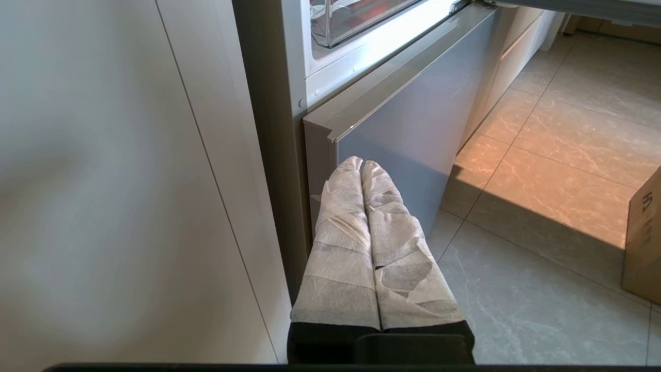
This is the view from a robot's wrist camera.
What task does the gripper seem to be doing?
Opening or closing a fridge door
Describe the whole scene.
A gripper with fingers wrapped in whitish tape points toward what looks like a fridge with a grey lower door. The upper compartment is open, showing a clear bin inside, and a smooth pale panel stands on the left. Sunlight and shadow fall across a tiled floor, with part of a cardboard box at the right edge.
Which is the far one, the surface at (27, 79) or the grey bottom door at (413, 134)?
The grey bottom door at (413, 134).
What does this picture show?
It shows a tape-wrapped gripper in front of what looks like an open fridge, beside a pale panel and above a tiled floor.
